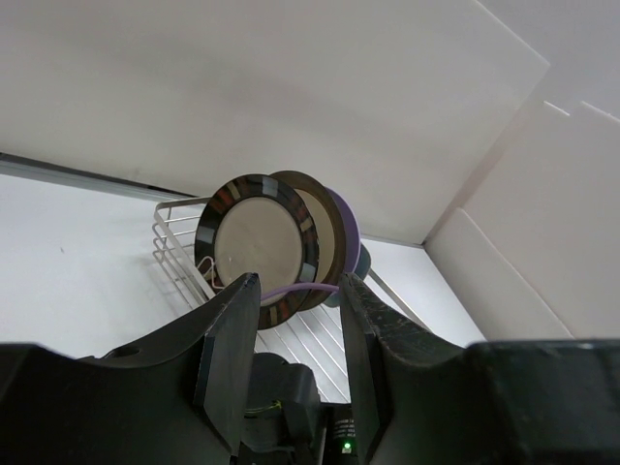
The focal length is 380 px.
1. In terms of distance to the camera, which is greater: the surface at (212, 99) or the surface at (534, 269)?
The surface at (534, 269).
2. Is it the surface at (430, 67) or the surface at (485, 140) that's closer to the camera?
The surface at (430, 67).
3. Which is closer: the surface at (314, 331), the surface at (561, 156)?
The surface at (314, 331).
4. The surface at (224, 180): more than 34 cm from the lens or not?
Yep.
